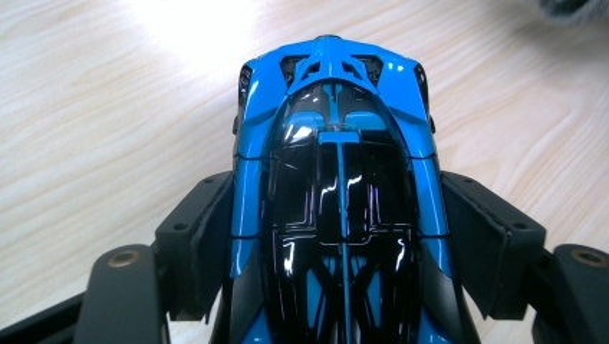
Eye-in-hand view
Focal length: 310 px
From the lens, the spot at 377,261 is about 0.072m away.
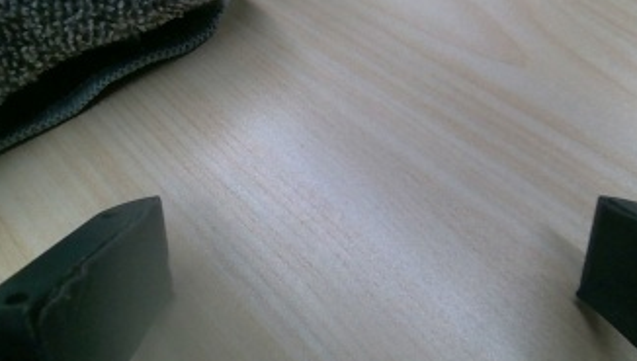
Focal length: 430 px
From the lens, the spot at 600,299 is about 0.079m away.
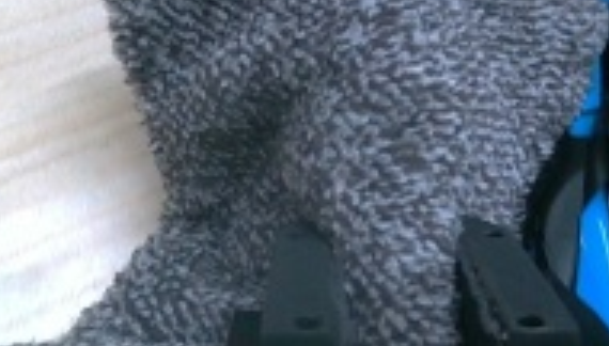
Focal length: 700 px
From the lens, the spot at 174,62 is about 0.101m away.
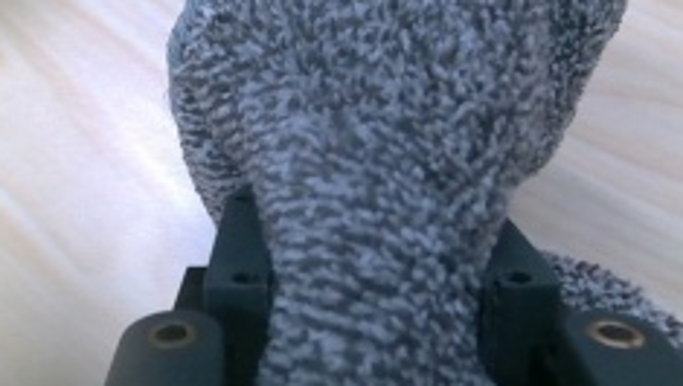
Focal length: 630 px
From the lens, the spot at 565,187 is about 0.171m away.
